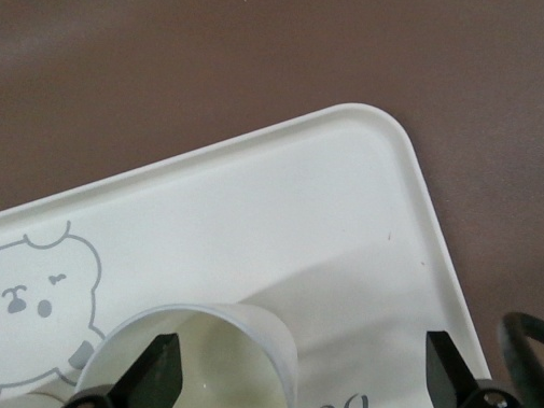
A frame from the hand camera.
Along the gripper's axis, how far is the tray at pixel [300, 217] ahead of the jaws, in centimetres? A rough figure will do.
7 cm.
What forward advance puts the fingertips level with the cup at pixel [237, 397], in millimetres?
45 mm.
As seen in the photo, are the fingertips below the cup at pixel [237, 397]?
No.
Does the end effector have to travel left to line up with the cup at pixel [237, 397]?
Yes.
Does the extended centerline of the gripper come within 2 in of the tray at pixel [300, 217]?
Yes.
